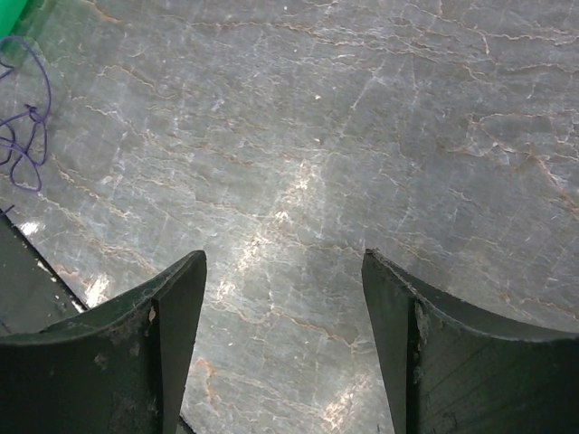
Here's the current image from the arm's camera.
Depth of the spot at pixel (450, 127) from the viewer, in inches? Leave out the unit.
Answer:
7.4
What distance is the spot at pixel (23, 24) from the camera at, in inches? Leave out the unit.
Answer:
11.5
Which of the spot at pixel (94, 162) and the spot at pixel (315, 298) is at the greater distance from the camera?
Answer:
spot at pixel (94, 162)
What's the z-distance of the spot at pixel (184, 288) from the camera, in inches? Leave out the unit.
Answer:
4.6
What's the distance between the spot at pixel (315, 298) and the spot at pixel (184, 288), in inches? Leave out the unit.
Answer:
4.2
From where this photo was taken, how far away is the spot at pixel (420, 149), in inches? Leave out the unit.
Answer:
7.6
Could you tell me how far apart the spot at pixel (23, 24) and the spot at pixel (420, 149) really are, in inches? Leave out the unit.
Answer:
13.1
